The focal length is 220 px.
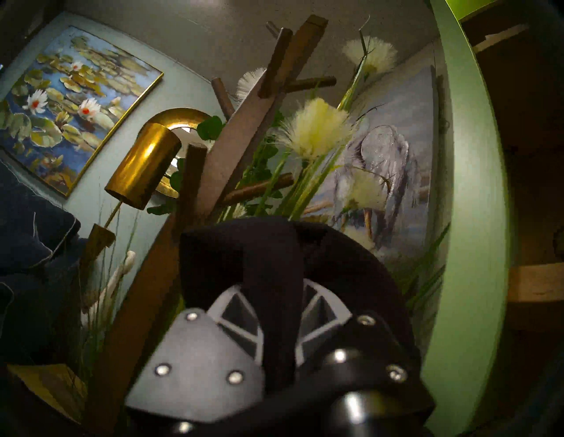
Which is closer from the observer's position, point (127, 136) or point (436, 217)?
point (436, 217)

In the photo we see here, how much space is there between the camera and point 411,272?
45.2 centimetres

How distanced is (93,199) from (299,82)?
1.56 m

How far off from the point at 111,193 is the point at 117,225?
1.687 ft

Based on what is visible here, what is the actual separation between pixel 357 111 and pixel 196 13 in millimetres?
1312

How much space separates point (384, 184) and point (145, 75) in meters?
1.95

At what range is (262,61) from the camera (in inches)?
57.22

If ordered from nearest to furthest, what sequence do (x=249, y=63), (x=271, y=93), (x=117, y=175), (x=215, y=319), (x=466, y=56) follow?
1. (x=215, y=319)
2. (x=466, y=56)
3. (x=271, y=93)
4. (x=117, y=175)
5. (x=249, y=63)

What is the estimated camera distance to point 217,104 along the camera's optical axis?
181.2cm

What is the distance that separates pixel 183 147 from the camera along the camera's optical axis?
5.404 feet

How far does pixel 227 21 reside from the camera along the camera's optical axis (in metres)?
1.24

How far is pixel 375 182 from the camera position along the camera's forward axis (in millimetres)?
516

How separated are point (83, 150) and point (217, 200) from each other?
64.24 inches

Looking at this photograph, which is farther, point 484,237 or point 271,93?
point 271,93

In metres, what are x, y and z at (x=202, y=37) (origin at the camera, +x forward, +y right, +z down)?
(1.401, -0.570, -1.350)

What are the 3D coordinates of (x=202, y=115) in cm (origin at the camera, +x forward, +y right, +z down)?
(164.7, -61.1, -81.4)

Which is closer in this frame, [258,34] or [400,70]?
[400,70]

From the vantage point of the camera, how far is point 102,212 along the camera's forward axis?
131.6 cm

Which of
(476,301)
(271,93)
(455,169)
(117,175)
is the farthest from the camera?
(117,175)

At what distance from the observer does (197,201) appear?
337 mm

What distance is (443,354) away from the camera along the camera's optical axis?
13.0cm

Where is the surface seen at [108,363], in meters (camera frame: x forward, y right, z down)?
(0.241, -0.238, 0.205)

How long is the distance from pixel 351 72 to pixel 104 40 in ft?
6.77
